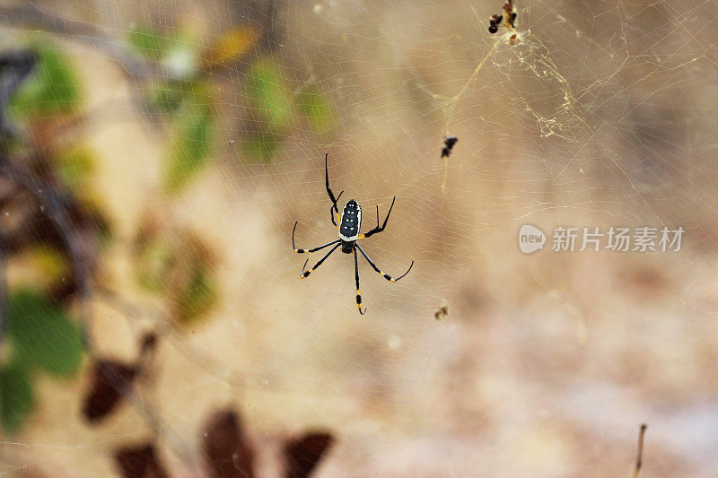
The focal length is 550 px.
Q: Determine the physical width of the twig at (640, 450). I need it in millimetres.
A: 3 mm
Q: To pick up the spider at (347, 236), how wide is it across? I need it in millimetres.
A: 65 mm
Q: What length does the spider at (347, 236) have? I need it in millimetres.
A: 113 mm
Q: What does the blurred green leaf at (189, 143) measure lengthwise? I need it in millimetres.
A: 64 mm
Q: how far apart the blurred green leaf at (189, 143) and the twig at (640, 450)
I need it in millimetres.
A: 400 mm
